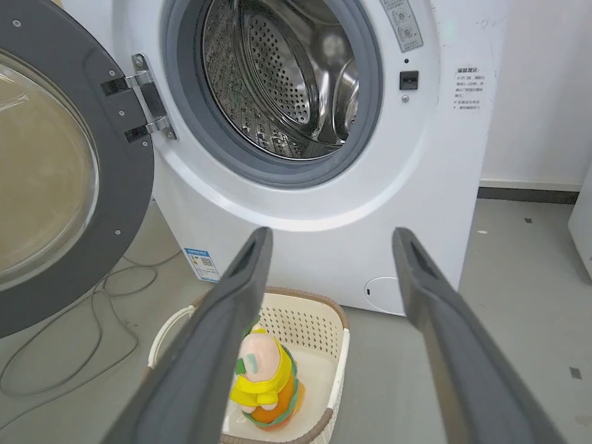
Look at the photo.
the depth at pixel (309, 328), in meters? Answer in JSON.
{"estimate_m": 0.574}

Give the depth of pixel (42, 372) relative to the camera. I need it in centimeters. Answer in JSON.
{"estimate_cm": 70.7}

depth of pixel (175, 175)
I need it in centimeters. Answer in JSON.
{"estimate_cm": 59.2}

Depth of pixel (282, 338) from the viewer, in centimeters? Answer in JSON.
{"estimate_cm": 61.8}

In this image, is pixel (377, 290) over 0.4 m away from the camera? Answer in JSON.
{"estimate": true}

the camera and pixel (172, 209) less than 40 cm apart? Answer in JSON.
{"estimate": false}

